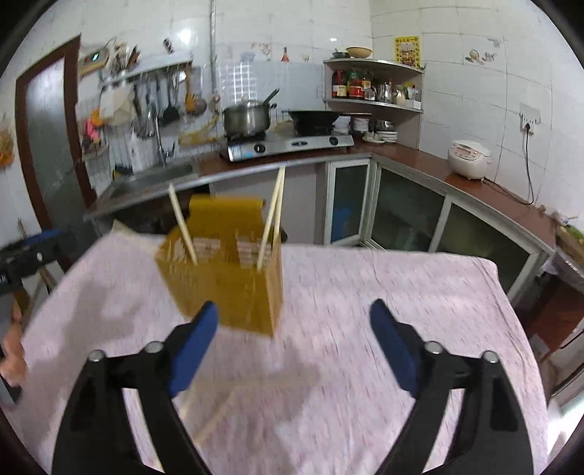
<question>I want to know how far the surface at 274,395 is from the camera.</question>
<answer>8.8 inches</answer>
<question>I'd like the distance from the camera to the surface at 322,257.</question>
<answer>17.0 inches</answer>
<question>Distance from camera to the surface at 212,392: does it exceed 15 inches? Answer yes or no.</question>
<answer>no</answer>
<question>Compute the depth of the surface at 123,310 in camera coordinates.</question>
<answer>12.0 inches</answer>
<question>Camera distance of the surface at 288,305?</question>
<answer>13.4 inches</answer>
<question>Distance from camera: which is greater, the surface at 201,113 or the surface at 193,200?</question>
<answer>the surface at 201,113</answer>
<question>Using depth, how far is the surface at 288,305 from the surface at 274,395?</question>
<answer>5.7 inches</answer>
